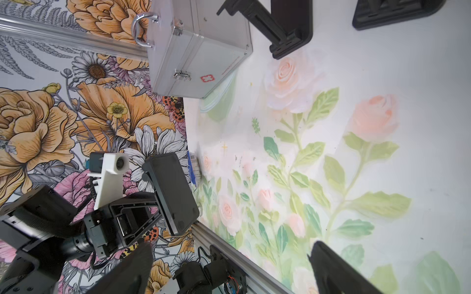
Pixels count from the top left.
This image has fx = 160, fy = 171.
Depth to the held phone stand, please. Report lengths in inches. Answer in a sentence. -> The distance between the lens and the held phone stand is 9.5 in.
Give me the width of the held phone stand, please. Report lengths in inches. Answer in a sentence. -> The width across the held phone stand works out to 2.2 in.
